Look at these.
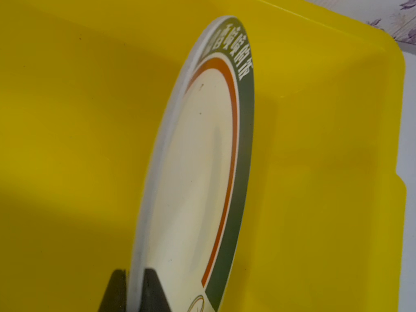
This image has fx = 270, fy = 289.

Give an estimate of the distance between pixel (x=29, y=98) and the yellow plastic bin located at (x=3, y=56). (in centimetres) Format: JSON {"result_cm": 3.9}
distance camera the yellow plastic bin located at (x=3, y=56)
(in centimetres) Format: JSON {"result_cm": 17.8}
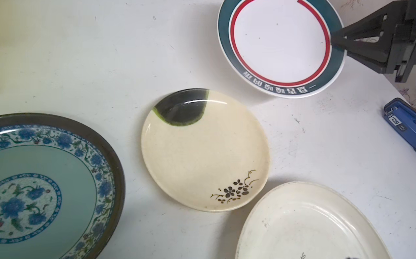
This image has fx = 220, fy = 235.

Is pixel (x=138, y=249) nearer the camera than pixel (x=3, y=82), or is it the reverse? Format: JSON {"result": "pixel (x=138, y=249)"}
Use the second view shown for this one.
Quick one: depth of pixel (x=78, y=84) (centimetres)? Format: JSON {"result_cm": 27.9}
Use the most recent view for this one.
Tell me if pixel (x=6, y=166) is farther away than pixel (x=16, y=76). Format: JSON {"result": false}
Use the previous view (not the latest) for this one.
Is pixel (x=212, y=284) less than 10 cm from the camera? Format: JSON {"result": false}
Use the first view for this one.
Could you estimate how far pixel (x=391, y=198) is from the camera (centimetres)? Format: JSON {"result_cm": 17.6}
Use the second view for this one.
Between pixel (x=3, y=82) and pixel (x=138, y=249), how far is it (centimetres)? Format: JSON {"result_cm": 21.0}
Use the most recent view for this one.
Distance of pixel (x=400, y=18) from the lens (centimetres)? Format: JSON {"result_cm": 23.9}
